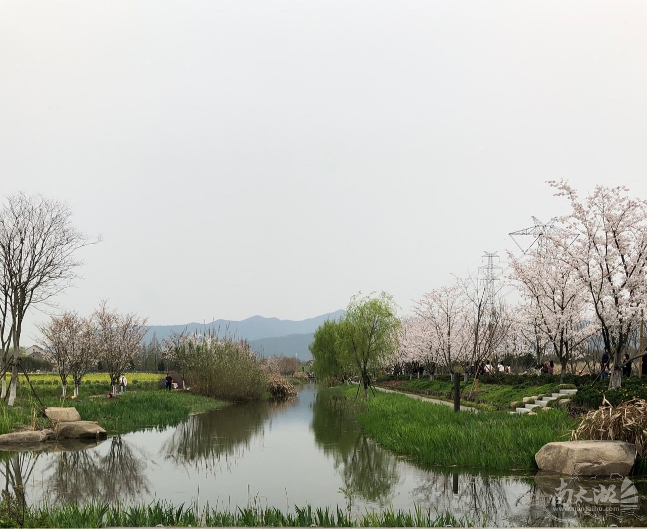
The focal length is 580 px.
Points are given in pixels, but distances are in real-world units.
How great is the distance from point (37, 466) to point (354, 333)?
64.1ft

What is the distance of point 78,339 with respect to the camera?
26516 mm

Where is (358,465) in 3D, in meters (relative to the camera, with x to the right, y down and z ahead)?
(0.66, 3.84, 11.18)

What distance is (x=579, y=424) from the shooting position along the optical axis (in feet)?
35.1

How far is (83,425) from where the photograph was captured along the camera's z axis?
15.1 m

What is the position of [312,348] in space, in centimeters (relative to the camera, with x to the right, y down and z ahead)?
(-78, 601, 4166)

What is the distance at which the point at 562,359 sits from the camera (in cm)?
2097

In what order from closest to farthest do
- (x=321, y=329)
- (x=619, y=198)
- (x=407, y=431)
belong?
(x=407, y=431) < (x=619, y=198) < (x=321, y=329)

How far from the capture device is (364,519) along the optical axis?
19.7 ft

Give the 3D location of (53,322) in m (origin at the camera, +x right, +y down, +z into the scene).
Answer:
(-12.99, 2.79, 28.09)

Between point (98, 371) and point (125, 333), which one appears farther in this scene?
point (98, 371)

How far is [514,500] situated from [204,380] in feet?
75.2

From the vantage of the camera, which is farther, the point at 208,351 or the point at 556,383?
the point at 208,351

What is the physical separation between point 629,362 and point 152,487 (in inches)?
476

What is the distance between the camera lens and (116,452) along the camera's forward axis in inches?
517

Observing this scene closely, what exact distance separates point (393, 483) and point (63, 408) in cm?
1046

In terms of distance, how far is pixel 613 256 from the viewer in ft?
49.0

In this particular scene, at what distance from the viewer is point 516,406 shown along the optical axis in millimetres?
17938

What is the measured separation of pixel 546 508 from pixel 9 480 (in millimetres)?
8422

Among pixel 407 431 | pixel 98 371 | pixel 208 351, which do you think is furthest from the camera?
pixel 98 371

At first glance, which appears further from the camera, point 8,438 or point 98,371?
point 98,371

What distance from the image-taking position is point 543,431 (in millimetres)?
10297

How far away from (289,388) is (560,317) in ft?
64.4
